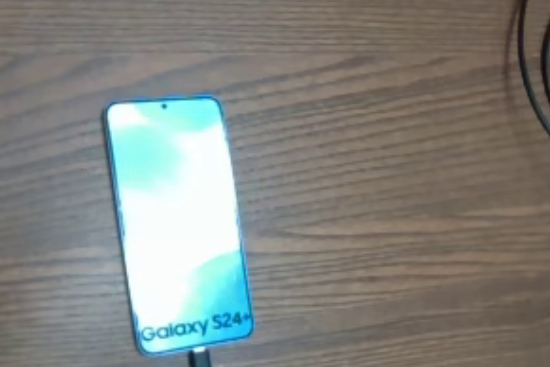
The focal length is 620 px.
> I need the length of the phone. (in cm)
about 15.6 cm
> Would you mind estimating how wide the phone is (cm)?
about 7.5 cm
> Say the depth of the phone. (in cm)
about 38.5 cm
